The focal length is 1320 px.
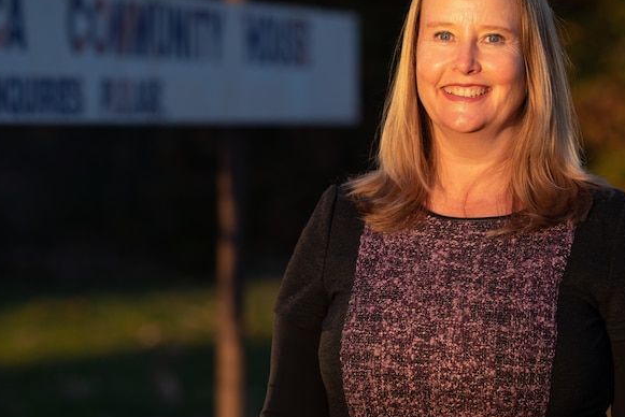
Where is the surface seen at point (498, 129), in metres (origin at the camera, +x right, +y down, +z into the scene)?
(0.36, -0.15, 2.54)

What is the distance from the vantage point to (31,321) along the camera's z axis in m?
9.90

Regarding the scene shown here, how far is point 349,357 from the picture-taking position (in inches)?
95.7

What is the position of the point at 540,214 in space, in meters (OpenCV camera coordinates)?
(0.42, 0.01, 2.43)

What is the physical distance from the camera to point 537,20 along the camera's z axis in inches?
97.9

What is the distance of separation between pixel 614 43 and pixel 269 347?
17.5ft

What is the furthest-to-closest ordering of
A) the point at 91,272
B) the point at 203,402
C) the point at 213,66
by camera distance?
the point at 91,272
the point at 203,402
the point at 213,66

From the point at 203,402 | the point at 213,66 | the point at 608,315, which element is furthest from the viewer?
the point at 203,402

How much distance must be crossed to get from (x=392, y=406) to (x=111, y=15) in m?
2.63

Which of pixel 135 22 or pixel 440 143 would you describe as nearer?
pixel 440 143

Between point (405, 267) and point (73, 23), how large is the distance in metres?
2.34

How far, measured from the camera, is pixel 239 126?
18.0 feet

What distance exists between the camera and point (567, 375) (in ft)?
7.61

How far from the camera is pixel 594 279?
235 cm

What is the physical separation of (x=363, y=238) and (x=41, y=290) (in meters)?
9.38

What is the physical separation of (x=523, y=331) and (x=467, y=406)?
0.55 ft

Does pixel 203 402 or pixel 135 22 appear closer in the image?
pixel 135 22

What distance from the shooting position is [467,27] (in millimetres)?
2494

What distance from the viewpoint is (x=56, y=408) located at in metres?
7.60

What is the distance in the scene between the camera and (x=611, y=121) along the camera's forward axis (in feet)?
40.5

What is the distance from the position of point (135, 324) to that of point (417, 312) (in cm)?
773

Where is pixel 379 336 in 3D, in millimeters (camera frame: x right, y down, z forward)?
(122, 235, 2413)

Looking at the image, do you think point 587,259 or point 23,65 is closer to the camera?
point 587,259
